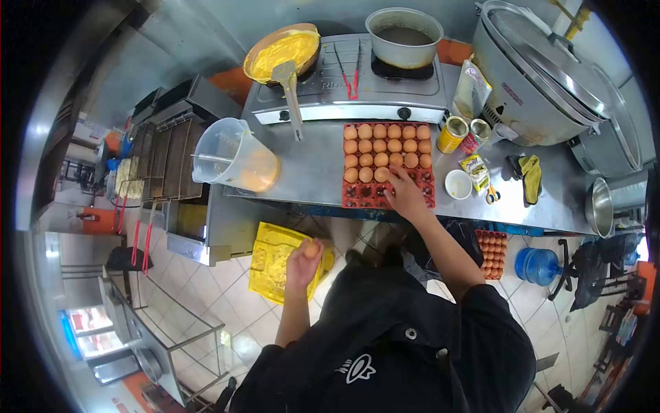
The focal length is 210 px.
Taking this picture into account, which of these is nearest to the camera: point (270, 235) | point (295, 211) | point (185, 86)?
point (185, 86)

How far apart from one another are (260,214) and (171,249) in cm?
56.8

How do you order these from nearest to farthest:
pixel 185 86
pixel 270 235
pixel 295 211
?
pixel 185 86 → pixel 270 235 → pixel 295 211

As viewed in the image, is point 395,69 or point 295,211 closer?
point 395,69

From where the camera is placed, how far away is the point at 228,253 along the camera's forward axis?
0.890 metres

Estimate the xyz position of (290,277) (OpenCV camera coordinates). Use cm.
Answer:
(-13.8, 17.0, 54.8)

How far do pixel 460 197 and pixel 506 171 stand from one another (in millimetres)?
242

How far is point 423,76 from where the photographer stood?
1.839 ft

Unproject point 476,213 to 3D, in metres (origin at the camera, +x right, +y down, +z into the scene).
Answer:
(0.456, -0.005, 0.607)

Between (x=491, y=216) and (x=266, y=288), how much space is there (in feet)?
3.616

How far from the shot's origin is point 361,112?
2.011 ft

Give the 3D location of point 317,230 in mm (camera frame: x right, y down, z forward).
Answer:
(-164, 108, 1479)

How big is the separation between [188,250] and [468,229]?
1.300 metres

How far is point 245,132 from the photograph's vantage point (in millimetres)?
518

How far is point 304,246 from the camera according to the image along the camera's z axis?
22.94 inches

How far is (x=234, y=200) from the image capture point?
911 millimetres

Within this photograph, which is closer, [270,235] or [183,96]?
[183,96]

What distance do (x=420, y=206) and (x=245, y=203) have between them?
0.848 metres

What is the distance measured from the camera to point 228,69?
33.31 inches

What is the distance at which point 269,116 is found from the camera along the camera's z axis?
69.4 cm

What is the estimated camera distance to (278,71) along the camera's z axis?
52.7 cm

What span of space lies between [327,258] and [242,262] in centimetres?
79.3
